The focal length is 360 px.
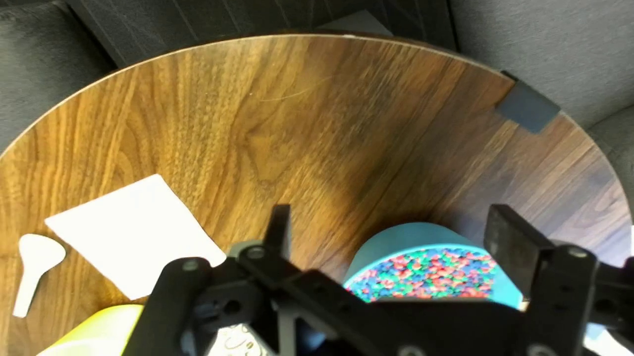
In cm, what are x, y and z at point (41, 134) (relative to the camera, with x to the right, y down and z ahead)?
(-22.1, -3.6, 29.0)

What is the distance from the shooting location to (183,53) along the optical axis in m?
0.26

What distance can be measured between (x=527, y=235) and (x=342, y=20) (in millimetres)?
1112

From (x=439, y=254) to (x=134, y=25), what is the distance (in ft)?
3.86

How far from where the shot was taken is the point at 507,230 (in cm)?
14.1

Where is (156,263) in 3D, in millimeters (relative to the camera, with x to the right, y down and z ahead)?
(-167, 86, 372)

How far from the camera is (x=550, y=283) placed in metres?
0.09

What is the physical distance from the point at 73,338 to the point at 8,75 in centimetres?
87.8

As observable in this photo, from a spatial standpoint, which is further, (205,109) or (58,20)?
(58,20)

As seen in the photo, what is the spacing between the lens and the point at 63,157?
30.1cm

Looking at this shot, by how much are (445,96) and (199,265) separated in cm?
24.2

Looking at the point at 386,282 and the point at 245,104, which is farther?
the point at 386,282

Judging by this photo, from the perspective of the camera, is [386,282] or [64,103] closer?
[64,103]

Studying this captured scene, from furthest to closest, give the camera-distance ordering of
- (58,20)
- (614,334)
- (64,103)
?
(58,20) > (64,103) > (614,334)

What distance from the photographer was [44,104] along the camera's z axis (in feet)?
3.11

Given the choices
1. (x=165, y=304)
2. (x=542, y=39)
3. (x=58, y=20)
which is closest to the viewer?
(x=165, y=304)

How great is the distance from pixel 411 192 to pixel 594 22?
2.411 feet

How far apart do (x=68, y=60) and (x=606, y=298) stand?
1.22m

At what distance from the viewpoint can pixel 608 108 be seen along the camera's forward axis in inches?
34.47

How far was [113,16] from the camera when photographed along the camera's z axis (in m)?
1.10

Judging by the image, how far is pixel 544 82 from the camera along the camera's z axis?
0.83 m

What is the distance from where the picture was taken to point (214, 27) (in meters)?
1.14

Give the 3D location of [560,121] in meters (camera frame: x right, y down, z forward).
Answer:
(0.199, -0.048, 0.301)
